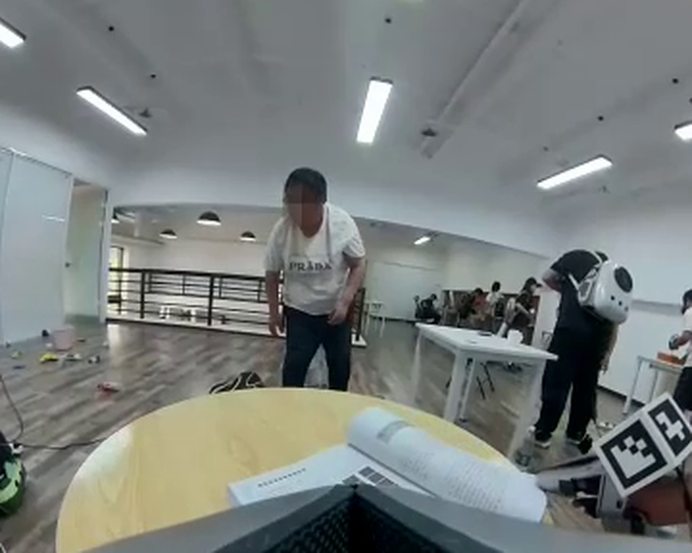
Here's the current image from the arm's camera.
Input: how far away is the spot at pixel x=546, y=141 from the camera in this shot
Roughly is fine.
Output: 3.5 m
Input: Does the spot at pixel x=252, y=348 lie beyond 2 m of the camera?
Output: yes
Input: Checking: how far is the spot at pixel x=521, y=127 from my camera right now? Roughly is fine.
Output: 3.4 m
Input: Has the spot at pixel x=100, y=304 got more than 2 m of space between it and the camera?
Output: yes
